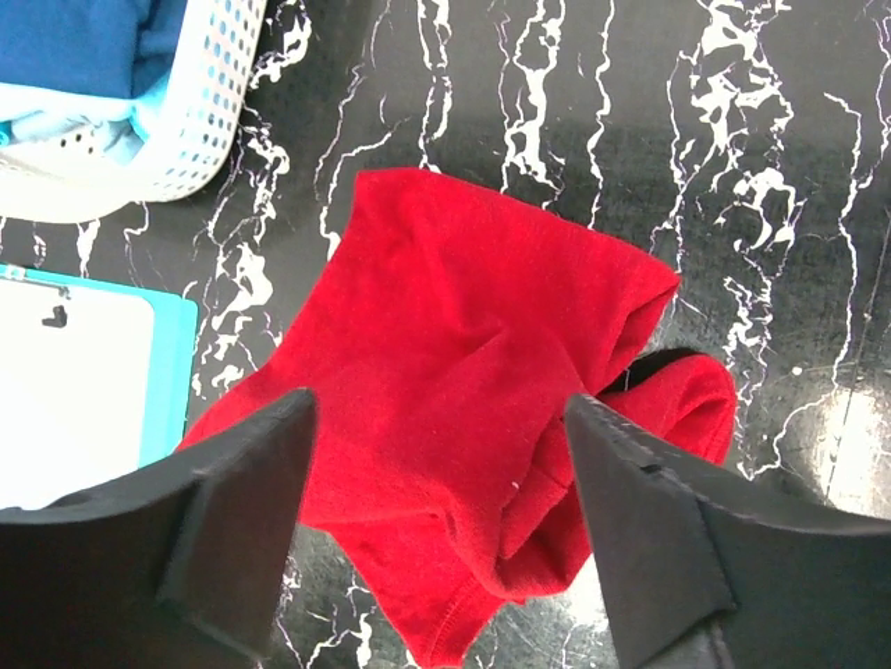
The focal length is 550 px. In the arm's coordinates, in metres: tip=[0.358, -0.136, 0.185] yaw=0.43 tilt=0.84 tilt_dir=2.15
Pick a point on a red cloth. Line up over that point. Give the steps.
Red cloth: at (462, 310)
Where the gripper would land: (465, 386)
Gap right in the image ≈ -0.009 m
Gap up in the image ≈ 0.029 m
Image right, in the arm's axes = (cos(yaw), sin(yaw)) = (cos(0.43), sin(0.43)) = (0.909, 0.417)
Image up, in the arm's axes = (-sin(yaw), cos(yaw)) = (-0.417, 0.909)
Move = gap right × image right + gap up × image up = -0.009 × (0.909, 0.417) + 0.029 × (-0.417, 0.909) = (-0.020, 0.023) m
New position = tip + move = (0.358, -0.136) + (-0.020, 0.023) = (0.338, -0.113) m
Distance to move = √((-0.020)² + 0.023²) = 0.030 m
Already lined up (within 0.02 m)? 0.030 ≥ 0.02, so no
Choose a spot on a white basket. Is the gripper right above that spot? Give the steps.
White basket: at (57, 166)
Where the gripper would land: (465, 386)
Gap right in the image ≈ -0.281 m
Gap up in the image ≈ 0.121 m
Image right, in the arm's axes = (cos(yaw), sin(yaw)) = (cos(0.43), sin(0.43)) = (0.909, 0.417)
Image up, in the arm's axes = (-sin(yaw), cos(yaw)) = (-0.417, 0.909)
Move = gap right × image right + gap up × image up = -0.281 × (0.909, 0.417) + 0.121 × (-0.417, 0.909) = (-0.306, -0.007) m
New position = tip + move = (0.358, -0.136) + (-0.306, -0.007) = (0.052, -0.143) m
Distance to move = √((-0.306)² + (-0.007)²) = 0.306 m
Lined up (within 0.02 m)? 0.306 ≥ 0.02, so no
